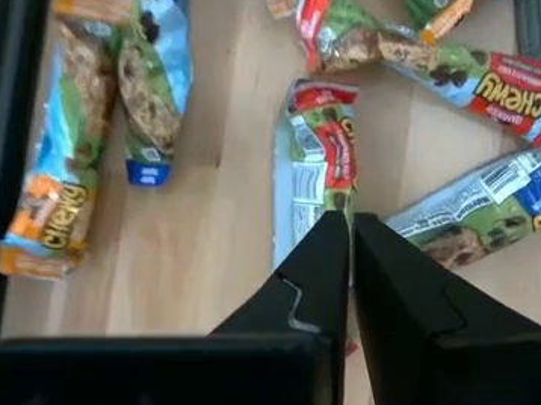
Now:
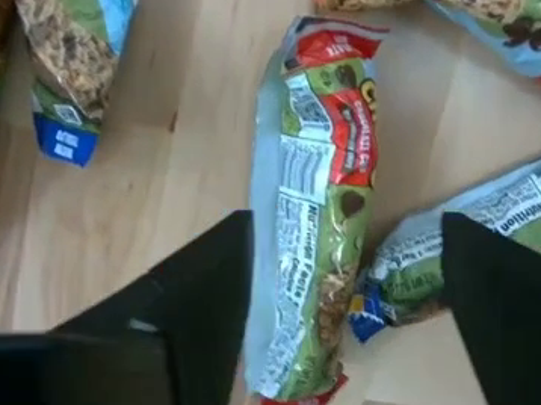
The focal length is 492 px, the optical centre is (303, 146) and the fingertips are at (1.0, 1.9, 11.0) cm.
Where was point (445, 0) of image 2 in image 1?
[387, 59]
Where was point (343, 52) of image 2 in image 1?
[328, 100]
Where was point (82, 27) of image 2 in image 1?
[159, 98]
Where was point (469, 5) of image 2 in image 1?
[402, 61]
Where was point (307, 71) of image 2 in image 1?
[303, 113]
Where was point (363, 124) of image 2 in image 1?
[344, 145]
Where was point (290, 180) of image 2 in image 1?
[300, 192]
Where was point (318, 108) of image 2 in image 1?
[313, 138]
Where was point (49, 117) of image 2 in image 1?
[136, 160]
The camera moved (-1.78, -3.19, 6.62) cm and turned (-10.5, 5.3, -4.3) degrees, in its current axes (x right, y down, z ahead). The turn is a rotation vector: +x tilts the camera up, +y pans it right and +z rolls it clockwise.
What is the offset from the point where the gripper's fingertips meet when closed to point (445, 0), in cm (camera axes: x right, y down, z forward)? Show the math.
Match in image 1: (387, 59)
Lens distortion: small
With the camera's turn undone = (387, 59) rotated by (10.5, -5.3, 4.3) degrees = (354, -31)
Shift in x = 354 - 445 = -91 px
Pixels from centre = 354 - 303 = 51 px
Depth = (focal length * move right - pixels from centre * move ahead) / shift = (492 * (-1.78) - 51 * 6.62) / (-91) = (-875.76 - 337.62) / (-91) = -1213.38 / (-91) = 13.3 cm
Right of the camera = (x - centre x) * depth / focal length = (445 - 303) * 13.3 / 492 = 3.8 cm
Down from the camera = (y - centre y) * depth / focal length = (0 - 146) * 13.3 / 492 = -3.9 cm
Offset = (right, down, depth) - fingertips = (3.8, -3.9, 13.3) - (1.0, 1.9, 11.0) = (2.8, -5.8, 2.3) cm
If I closed now, would that point be between the fingertips? no
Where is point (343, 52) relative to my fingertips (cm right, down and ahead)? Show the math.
Match in image 1: (328, 100)
Lens distortion: small
With the camera's turn undone = (328, 100) rotated by (10.5, -5.3, 4.3) degrees = (289, 7)
Shift in x = 289 - 343 = -54 px
Pixels from centre = 289 - 303 = -14 px
Depth = (focal length * move right - pixels from centre * move ahead) / shift = (492 * (-1.78) - (-14) * 6.62) / (-54) = (-875.76 - (-92.68)) / (-54) = -783.08 / (-54) = 14.5 cm
Right of the camera = (x - centre x) * depth / focal length = (343 - 303) * 14.5 / 492 = 1.2 cm
Down from the camera = (y - centre y) * depth / focal length = (52 - 146) * 14.5 / 492 = -2.8 cm
Offset = (right, down, depth) - fingertips = (1.2, -2.8, 14.5) - (1.0, 1.9, 11.0) = (0.2, -4.7, 3.5) cm
If I closed now, would that point be between the fingertips? no
